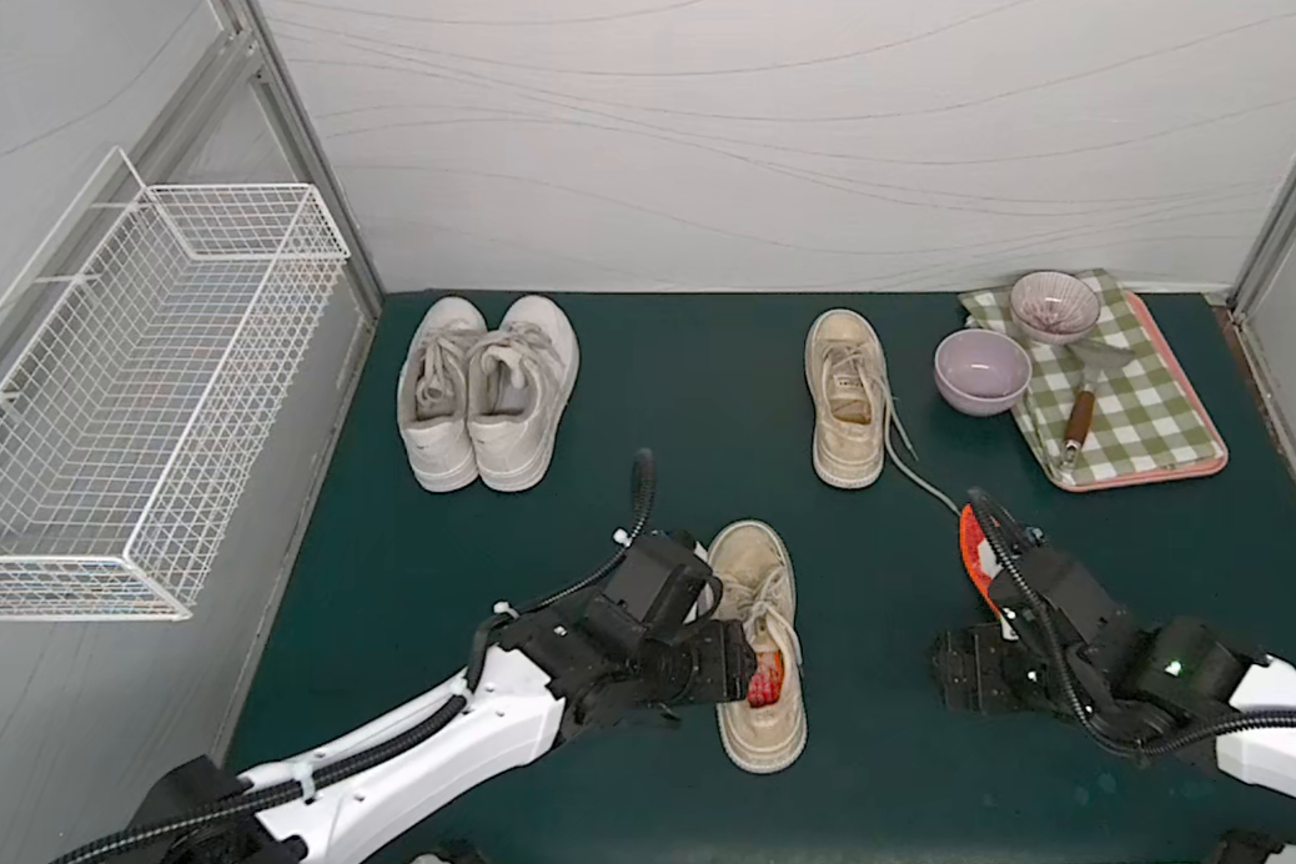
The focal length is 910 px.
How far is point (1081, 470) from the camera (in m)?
1.051
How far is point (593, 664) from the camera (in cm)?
60.1
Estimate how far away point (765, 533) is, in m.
0.960
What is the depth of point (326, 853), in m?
0.439
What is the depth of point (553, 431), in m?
1.088
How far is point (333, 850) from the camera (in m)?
0.440
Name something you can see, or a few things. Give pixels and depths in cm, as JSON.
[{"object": "beige sneaker with red insole", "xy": [844, 350], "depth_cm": 107.9}, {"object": "white sneaker", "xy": [522, 375], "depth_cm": 103.7}, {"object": "wooden handled metal spatula", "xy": [1098, 362], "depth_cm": 113.6}, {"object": "lilac ceramic bowl", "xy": [979, 371], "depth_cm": 112.5}, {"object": "white sneaker", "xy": [433, 398], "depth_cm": 104.0}, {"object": "green white checkered cloth", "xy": [1124, 423], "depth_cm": 110.2}]
